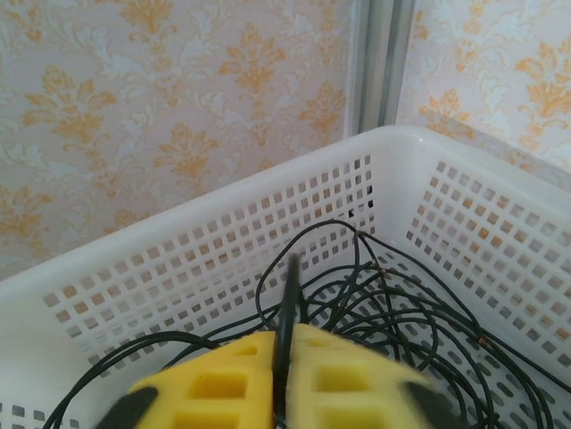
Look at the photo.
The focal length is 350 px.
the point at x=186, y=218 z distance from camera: 23 centimetres
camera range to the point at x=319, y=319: 27 centimetres
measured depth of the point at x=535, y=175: 25 centimetres
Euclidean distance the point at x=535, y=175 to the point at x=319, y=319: 19 centimetres
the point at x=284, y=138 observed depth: 34 centimetres
